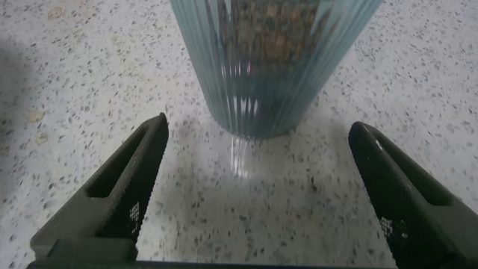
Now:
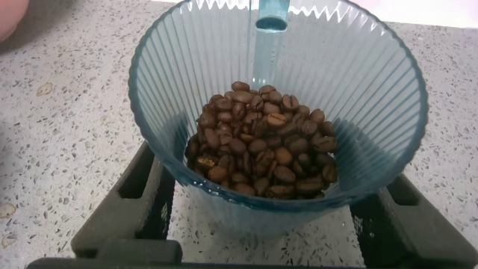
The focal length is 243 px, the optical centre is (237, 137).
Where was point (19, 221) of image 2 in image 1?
[48, 125]
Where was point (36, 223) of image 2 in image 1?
[63, 127]
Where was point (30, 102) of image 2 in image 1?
[43, 25]
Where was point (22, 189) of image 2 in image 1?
[46, 99]
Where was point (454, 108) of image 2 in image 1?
[463, 26]
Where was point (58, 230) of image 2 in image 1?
[83, 132]
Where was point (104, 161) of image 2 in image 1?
[118, 75]
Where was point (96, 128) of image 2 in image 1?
[108, 47]
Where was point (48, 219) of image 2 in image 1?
[73, 123]
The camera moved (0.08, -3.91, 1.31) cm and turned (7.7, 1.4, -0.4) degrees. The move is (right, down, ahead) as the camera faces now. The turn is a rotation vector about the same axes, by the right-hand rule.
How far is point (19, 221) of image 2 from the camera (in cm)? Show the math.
Same point in image 1: (48, 125)
Lens distortion: small
Without the rotation = (48, 125) rotated by (-7.7, -1.4, 0.4) degrees = (38, 156)
Disparity in y = 156 - 221 = -65 px
Pixels from centre = 156 - 137 = 19 px
Depth = (focal length * move down - pixels from centre * move ahead) / disparity = (243 * (-3.91) - 19 * 1.31) / (-65) = (-950.13 - 24.89) / (-65) = -975.02 / (-65) = 15.0 cm
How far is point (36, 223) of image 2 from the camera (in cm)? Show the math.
Same point in image 1: (63, 127)
Lens distortion: small
Without the rotation = (63, 127) rotated by (-7.7, -1.4, 0.4) degrees = (53, 159)
Disparity in y = 159 - 223 = -64 px
Pixels from centre = 159 - 137 = 22 px
Depth = (focal length * move down - pixels from centre * move ahead) / disparity = (243 * (-3.91) - 22 * 1.31) / (-64) = (-950.13 - 28.82) / (-64) = -978.95 / (-64) = 15.3 cm
